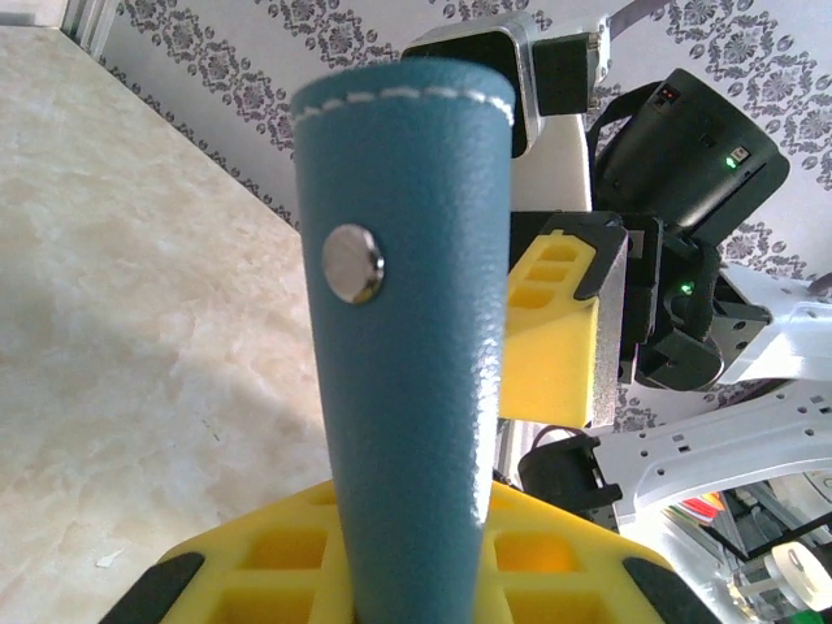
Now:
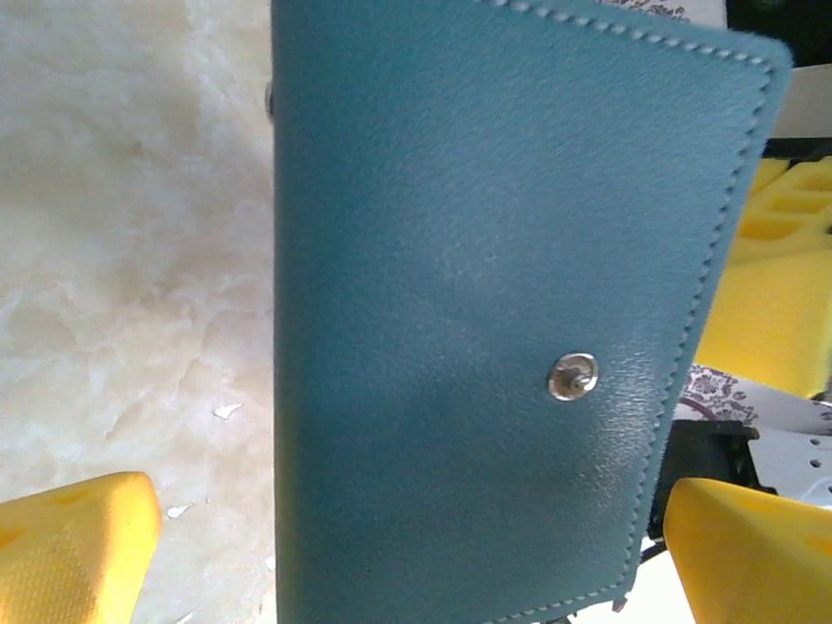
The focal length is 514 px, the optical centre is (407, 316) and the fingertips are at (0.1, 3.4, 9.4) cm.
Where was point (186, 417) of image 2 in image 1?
[68, 576]
